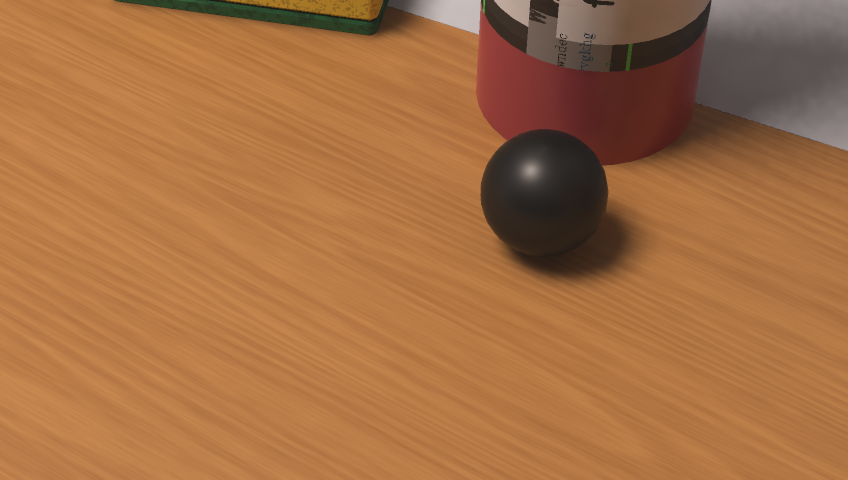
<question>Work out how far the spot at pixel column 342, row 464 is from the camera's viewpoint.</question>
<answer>The spot at pixel column 342, row 464 sits about 0.518 m away.</answer>
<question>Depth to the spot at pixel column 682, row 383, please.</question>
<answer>The depth is 0.543 m.</answer>
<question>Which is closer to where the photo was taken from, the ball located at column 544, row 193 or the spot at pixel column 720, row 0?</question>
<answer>The ball located at column 544, row 193.</answer>
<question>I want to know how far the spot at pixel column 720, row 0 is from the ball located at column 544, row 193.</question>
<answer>0.165 m</answer>
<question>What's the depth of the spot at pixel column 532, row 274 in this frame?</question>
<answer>0.574 m or so.</answer>
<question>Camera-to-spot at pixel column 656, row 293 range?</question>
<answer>About 0.569 m.</answer>
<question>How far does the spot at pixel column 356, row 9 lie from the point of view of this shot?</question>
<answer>Close to 0.652 m.</answer>
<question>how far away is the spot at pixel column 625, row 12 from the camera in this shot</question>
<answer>Its depth is about 0.568 m.</answer>
